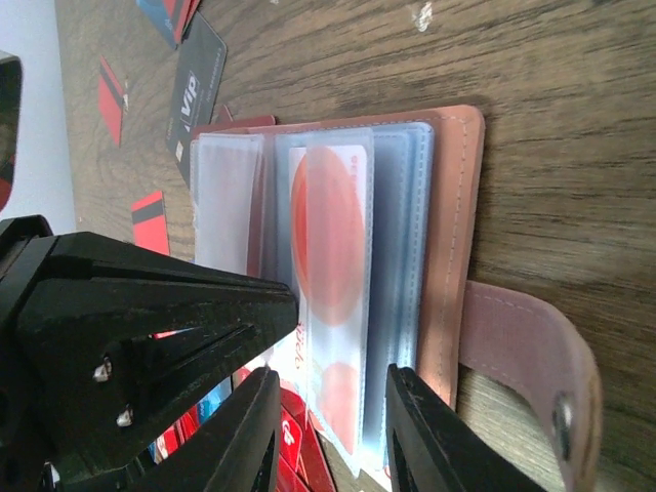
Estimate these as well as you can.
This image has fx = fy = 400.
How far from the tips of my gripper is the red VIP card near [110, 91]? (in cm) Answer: 37.9 centimetres.
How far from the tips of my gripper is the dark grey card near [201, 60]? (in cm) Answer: 18.2 centimetres.
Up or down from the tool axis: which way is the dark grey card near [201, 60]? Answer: Up.
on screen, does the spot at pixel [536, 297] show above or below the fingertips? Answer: Above.
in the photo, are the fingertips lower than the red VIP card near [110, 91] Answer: Yes.
